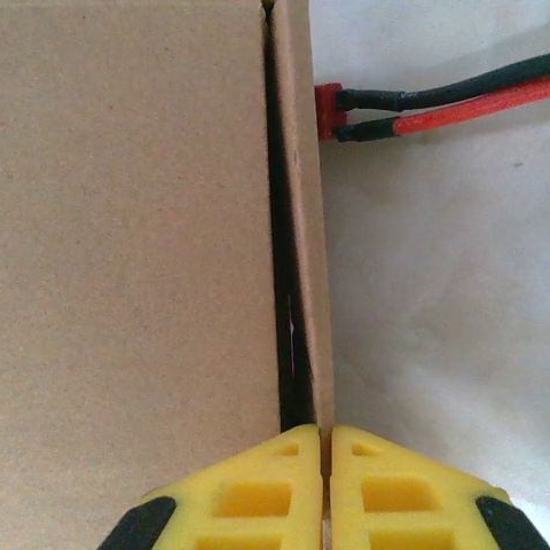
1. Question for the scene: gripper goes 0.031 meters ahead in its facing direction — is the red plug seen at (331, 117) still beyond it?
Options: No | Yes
Yes
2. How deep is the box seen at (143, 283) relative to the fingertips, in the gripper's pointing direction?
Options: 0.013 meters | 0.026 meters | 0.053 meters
0.013 meters
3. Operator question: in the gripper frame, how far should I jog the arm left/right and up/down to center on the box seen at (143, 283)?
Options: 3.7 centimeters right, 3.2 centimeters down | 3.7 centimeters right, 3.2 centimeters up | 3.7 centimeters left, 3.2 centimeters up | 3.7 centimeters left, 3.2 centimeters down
3.7 centimeters left, 3.2 centimeters up
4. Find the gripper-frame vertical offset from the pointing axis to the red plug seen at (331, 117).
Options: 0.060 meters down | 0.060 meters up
0.060 meters up
